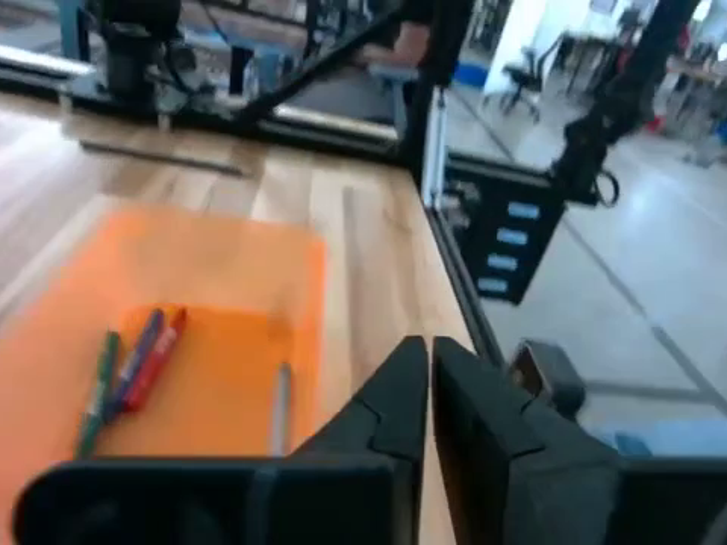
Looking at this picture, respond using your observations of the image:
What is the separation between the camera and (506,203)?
0.670 metres

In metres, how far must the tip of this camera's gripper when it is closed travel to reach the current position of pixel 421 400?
0.036

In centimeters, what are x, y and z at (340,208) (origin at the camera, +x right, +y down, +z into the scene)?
(-2.4, -6.7, 51.7)

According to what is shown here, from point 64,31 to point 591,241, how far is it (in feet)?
8.042

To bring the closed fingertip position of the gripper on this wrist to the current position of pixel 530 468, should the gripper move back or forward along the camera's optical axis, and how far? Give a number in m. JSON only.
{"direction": "back", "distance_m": 0.055}

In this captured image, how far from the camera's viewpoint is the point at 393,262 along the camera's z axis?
1.460ft

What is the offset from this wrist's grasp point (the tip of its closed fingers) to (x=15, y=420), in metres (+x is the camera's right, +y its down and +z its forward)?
(-0.185, 0.052, 0.136)

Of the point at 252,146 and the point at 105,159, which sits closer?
the point at 105,159

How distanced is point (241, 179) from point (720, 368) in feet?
6.727

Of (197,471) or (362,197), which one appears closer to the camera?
(197,471)

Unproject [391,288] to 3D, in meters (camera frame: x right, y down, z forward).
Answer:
(0.024, 0.013, 0.409)

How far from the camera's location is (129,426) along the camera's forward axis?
0.832 feet

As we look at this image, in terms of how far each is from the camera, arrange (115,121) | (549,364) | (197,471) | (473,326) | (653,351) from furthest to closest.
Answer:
(653,351) → (115,121) → (473,326) → (549,364) → (197,471)

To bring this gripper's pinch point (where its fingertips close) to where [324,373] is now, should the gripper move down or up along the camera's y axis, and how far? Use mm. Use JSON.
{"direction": "down", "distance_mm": 44}

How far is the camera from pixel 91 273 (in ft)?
0.932

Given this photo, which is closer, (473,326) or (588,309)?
(473,326)

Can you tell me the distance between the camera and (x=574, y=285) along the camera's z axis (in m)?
2.150

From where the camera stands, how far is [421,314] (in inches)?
15.19

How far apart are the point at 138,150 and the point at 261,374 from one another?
0.344 meters

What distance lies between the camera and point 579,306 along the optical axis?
2.002 m

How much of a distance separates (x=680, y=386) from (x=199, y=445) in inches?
74.87

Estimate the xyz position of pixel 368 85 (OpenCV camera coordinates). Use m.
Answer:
(0.020, -0.645, 1.695)

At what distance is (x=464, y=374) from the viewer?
3.24 inches

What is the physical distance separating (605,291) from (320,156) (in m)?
1.921

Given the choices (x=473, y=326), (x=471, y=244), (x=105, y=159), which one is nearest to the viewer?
(x=473, y=326)

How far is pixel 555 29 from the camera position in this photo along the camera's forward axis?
14.448ft

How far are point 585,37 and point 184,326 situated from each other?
16.642 ft
